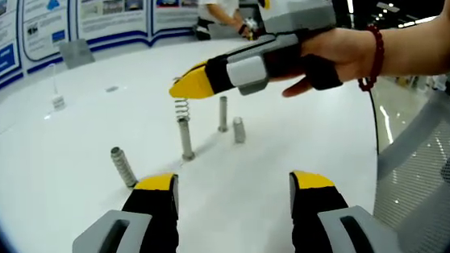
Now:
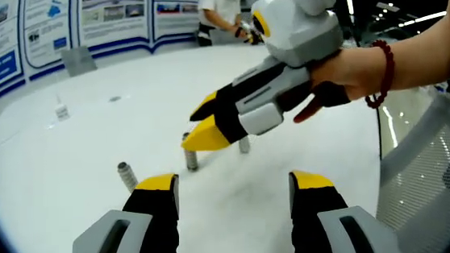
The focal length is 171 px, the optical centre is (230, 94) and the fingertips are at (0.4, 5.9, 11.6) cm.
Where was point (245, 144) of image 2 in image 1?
[241, 133]
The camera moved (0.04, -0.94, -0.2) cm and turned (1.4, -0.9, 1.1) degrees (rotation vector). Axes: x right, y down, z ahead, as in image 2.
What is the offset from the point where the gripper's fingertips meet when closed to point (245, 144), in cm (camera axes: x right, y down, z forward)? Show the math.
Same point in image 1: (241, 133)
Lens distortion: small
With the camera's turn undone = (241, 133) rotated by (-1.4, 0.9, -1.1) degrees = (245, 137)
Disparity in y = 137 - 144 = -7 px, too small to triangulate
Depth: about 25.2 cm
Right of the camera: about 2.4 cm
Down from the camera: about 7.7 cm
From the fingertips = (right, down, depth) - fingertips = (2.4, 7.7, 25.2) - (0.4, 5.9, 11.6) = (2.0, 1.8, 13.6) cm
Would closing now pinch that exact spot? no
